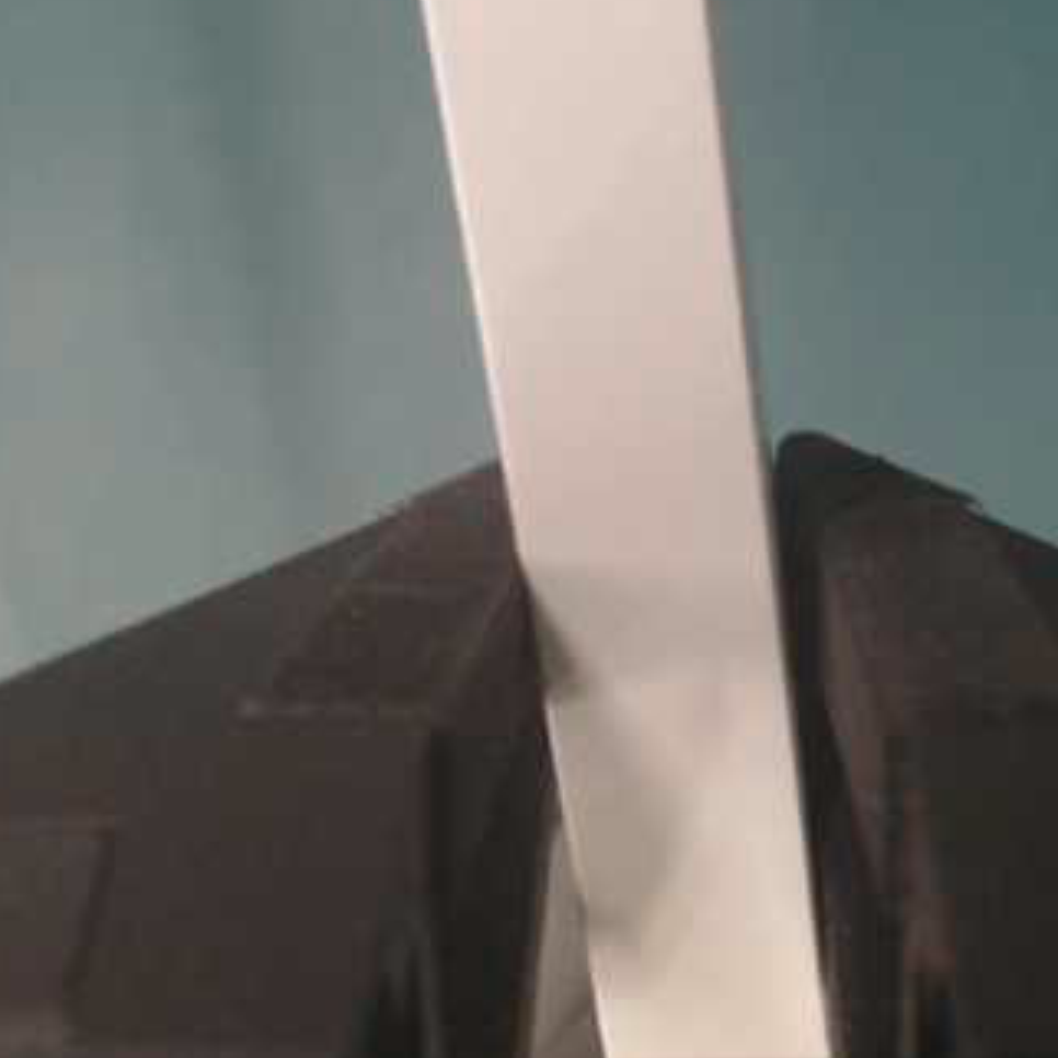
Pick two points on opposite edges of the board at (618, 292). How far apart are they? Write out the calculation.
Physical span ≈ 1.4 cm
Edge pixels: (477, 313), (738, 276)
Apparent span = sqrt((738 - 477)^2 + (313 - 276)^2) = 264 px
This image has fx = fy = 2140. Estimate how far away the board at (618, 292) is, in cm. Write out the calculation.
Depth = focal length * physical span / apparent span = 2140 * 1.4 / 264 = 11.3 cm
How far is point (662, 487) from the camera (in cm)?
12.0
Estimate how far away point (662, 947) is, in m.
0.133
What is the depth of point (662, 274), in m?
0.115
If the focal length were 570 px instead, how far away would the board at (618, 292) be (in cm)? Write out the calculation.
Depth = focal length * physical span / apparent span = 570 * 1.4 / 264 = 3.0 cm
